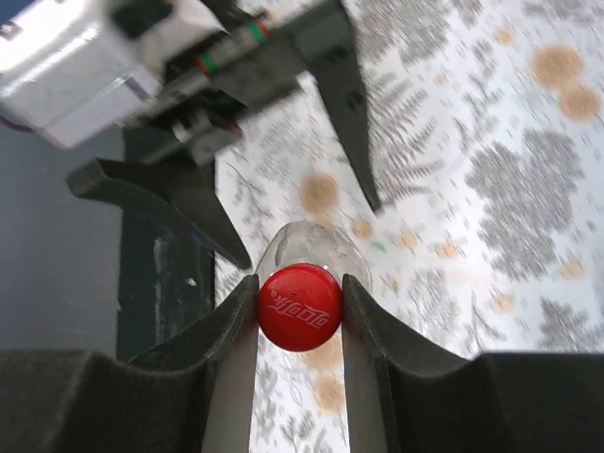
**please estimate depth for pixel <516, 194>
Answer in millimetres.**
It's roughly 331 millimetres from the lens.

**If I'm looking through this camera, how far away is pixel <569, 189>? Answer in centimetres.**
31.9 centimetres from the camera.

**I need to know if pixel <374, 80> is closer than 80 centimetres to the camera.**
yes

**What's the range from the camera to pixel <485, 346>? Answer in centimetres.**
Close to 31.7 centimetres.

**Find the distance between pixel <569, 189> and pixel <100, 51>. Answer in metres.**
My estimate is 0.350 metres.

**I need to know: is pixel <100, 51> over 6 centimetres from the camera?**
yes

